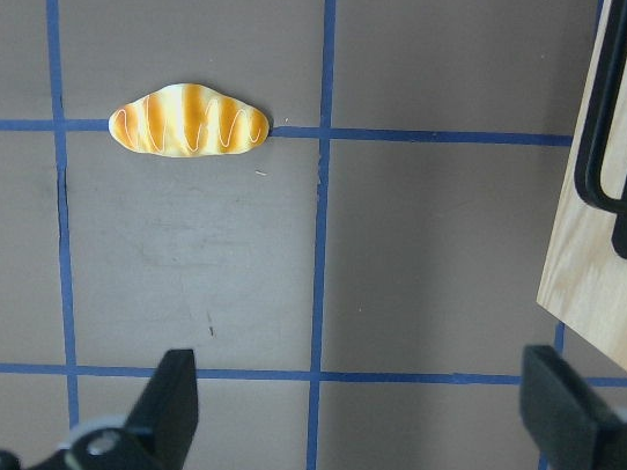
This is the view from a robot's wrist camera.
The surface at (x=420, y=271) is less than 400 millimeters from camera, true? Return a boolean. false
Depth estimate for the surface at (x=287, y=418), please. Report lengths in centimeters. 54.3 centimeters
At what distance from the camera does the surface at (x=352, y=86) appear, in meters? 0.475 meters
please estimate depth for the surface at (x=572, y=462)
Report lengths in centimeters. 11.5 centimeters
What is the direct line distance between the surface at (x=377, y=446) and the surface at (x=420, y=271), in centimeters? 18.7 centimeters
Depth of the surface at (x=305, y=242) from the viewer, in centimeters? 50.5 centimeters
